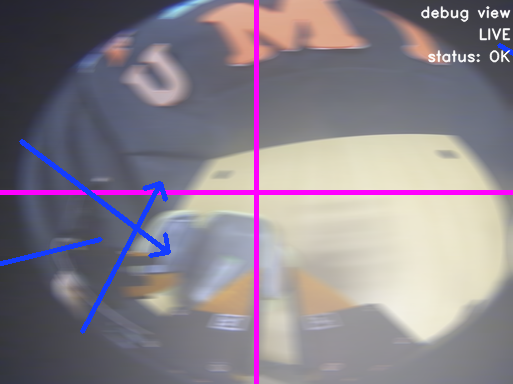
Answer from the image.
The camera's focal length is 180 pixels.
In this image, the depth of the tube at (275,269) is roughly 118 mm.
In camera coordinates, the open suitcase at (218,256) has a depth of 385 mm.
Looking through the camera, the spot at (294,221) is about 409 mm away.
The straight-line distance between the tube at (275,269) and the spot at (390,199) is 383 mm.
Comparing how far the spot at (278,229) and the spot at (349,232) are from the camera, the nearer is the spot at (349,232).
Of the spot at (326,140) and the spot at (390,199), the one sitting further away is the spot at (326,140).
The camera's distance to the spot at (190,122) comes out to 583 mm.
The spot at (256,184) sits 565 mm from the camera.
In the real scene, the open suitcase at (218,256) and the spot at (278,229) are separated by 169 mm, point to point.
